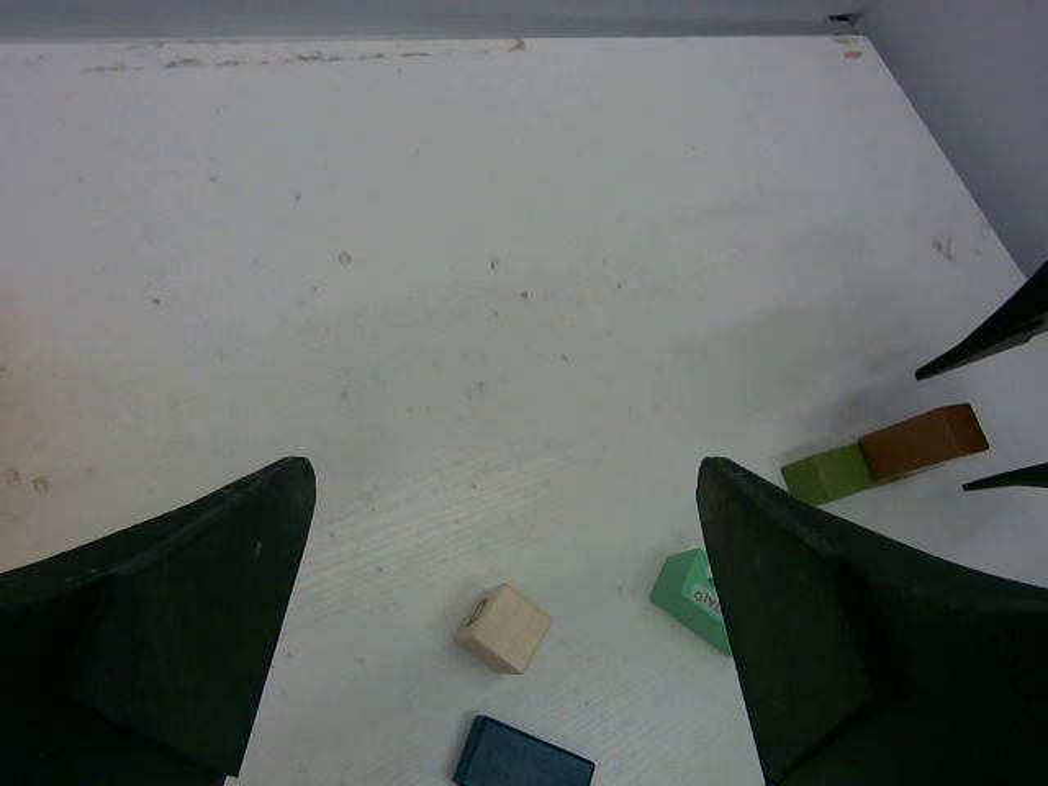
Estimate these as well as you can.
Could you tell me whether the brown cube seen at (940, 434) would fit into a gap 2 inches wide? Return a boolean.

true

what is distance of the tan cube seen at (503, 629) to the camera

approximately 11.4 inches

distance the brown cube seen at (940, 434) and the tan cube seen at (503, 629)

approximately 10.7 inches

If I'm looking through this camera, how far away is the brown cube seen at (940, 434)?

approximately 14.3 inches

